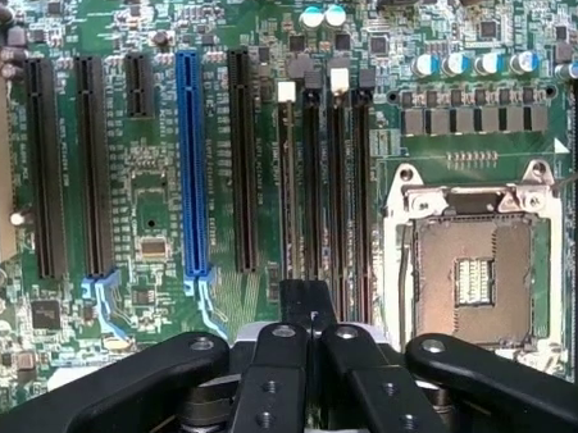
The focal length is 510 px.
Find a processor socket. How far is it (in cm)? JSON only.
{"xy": [473, 274], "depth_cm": 21.3}
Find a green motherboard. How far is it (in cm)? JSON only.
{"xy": [150, 187], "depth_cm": 21.2}
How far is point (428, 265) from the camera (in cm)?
21.2
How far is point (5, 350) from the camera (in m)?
0.215
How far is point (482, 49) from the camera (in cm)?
20.9
